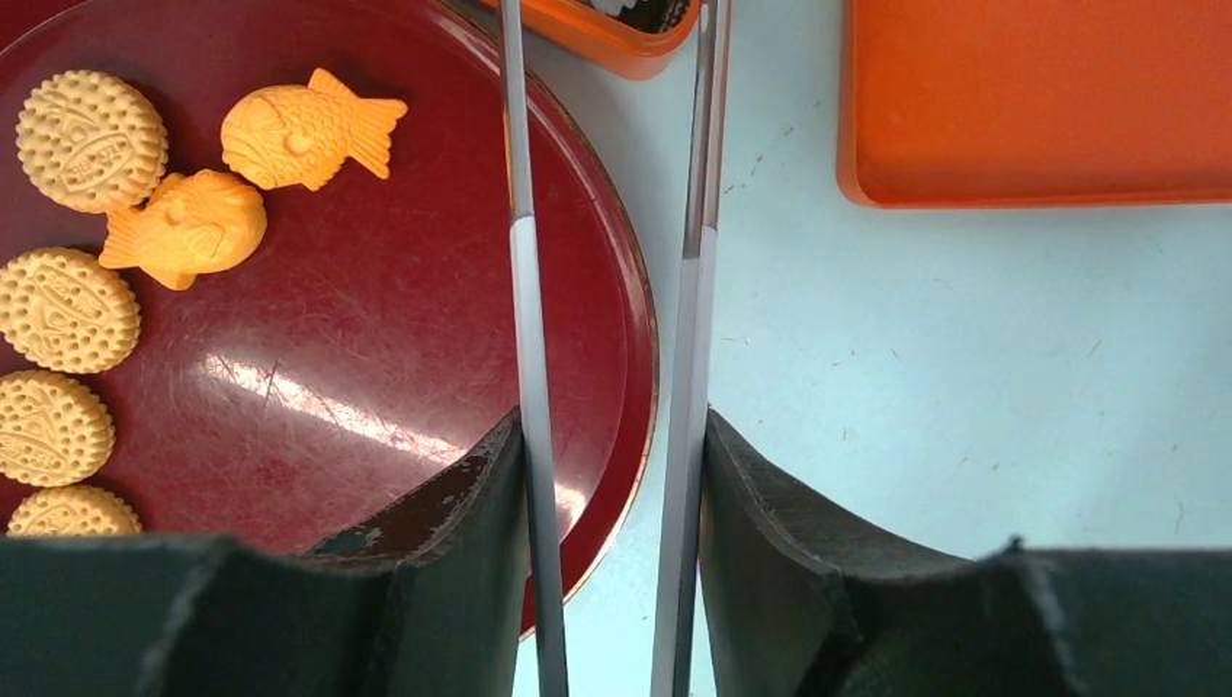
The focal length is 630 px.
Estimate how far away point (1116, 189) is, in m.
0.255
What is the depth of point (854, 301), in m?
0.262
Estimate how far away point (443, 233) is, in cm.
24.1
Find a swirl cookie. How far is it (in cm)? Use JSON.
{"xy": [57, 431], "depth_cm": 24.2}
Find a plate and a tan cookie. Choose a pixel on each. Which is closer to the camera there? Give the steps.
Plate: at (318, 376), depth ~ 25.4 cm
Tan cookie: at (92, 134), depth ~ 21.4 cm
Depths: 21.4 < 25.4
Closer: tan cookie
